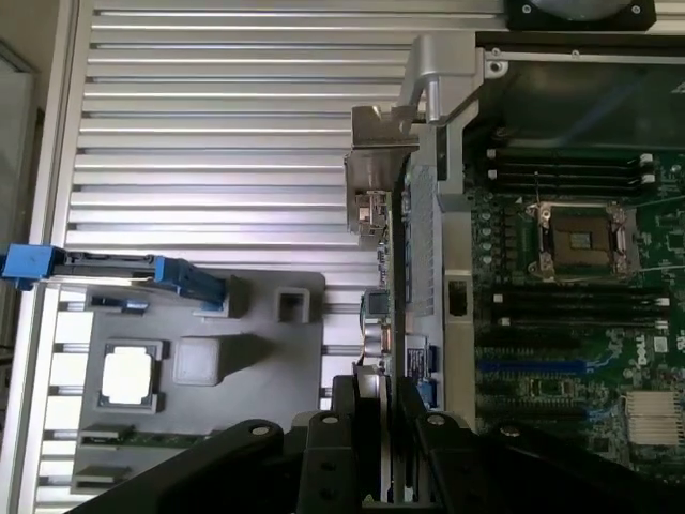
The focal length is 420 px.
Set the gripper width for the processor socket at pixel 585,240: how wide is it?
(A) 28 centimeters
(B) 9 centimeters
(C) 16 centimeters
(D) 50 centimeters
(B)

Could you estimate how far the processor socket at pixel 585,240 is from the camera?
(A) 61 centimeters
(B) 39 centimeters
(B)

